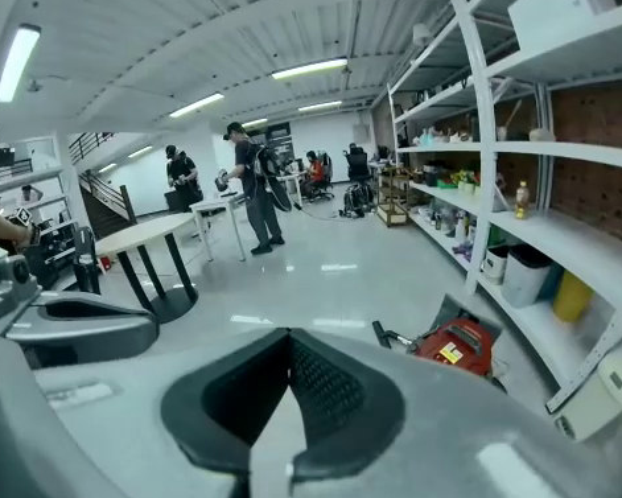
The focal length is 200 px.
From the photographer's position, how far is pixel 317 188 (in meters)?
4.644

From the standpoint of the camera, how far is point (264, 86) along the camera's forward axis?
3.343m

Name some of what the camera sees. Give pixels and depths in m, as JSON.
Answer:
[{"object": "red vacuum cleaner", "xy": [460, 344], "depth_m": 0.531}]

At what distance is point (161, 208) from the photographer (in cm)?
447.3

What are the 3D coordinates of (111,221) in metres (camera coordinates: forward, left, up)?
(3.927, 5.498, 0.637)

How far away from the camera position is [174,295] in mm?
1647

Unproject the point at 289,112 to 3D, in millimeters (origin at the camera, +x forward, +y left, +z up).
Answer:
(4518, 503, 3586)

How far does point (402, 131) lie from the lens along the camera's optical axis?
9.111ft

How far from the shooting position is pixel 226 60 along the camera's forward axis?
2.047 metres

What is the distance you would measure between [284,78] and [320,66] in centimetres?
132.3

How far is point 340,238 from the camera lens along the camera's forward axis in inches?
98.19

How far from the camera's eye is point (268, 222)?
7.750 ft

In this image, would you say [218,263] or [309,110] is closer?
[218,263]

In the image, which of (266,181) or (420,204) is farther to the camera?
(420,204)

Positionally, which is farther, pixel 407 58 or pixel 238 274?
pixel 407 58

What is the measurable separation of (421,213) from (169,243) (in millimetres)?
2641

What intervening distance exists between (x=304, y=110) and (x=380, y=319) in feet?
17.368

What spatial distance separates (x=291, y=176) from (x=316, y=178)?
2.379 ft
